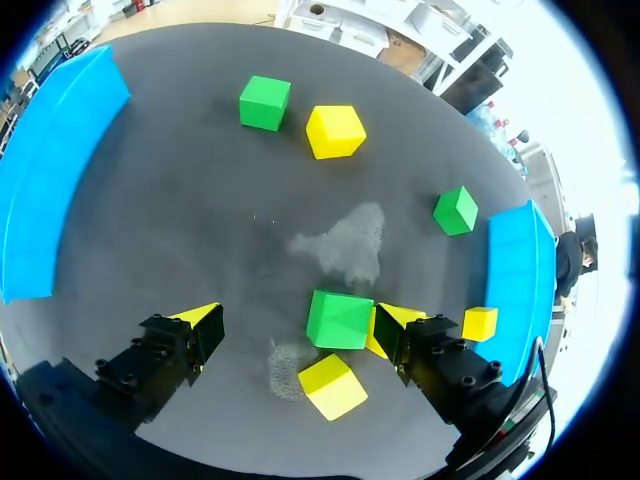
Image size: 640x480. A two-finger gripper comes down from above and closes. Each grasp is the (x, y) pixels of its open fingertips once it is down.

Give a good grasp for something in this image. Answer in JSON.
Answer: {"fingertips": [[323, 105], [362, 174]]}

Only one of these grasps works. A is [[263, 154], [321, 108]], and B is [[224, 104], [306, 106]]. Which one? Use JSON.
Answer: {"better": "B", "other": "slips"}

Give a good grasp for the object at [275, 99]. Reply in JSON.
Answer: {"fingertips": [[232, 103], [298, 115]]}

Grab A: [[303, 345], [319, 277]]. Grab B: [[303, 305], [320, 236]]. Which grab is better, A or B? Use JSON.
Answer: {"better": "A", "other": "finger_hits_object"}

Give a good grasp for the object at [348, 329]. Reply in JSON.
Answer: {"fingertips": [[310, 349], [346, 277]]}

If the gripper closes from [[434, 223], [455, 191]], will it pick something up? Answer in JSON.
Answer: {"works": true}

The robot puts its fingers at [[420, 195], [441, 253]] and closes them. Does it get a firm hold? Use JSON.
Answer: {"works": false, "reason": "misses"}

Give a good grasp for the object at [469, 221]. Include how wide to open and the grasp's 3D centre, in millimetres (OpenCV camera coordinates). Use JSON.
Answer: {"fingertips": [[449, 174], [449, 259]], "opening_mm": 84, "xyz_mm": [131, -18, 160]}

